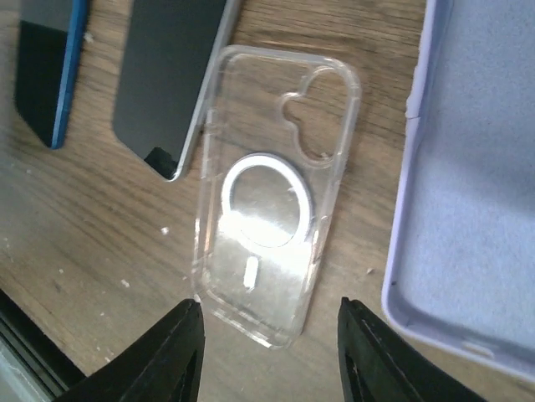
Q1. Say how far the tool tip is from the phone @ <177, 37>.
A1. Around 152 millimetres, I'd say.

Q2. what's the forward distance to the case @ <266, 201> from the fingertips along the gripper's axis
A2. 87 millimetres or so.

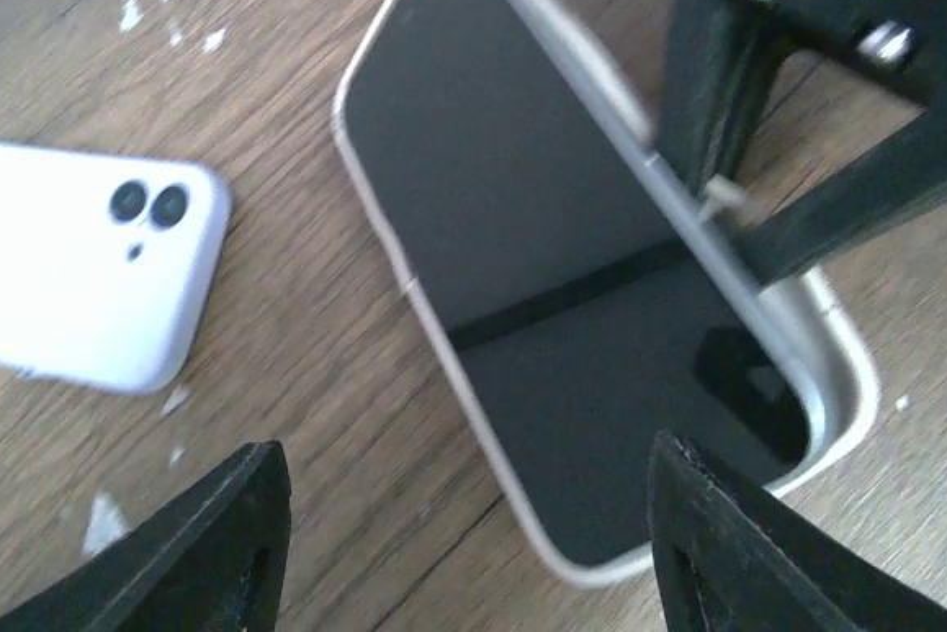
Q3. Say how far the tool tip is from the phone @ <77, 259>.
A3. Around 178 millimetres, I'd say.

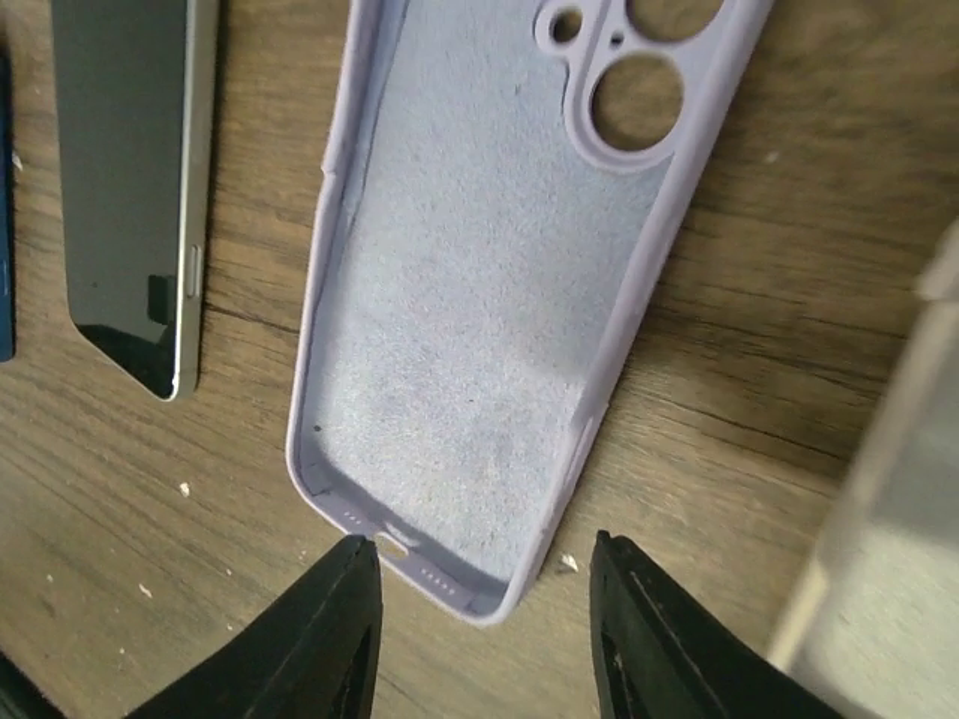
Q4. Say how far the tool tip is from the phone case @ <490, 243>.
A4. Around 66 millimetres, I'd say.

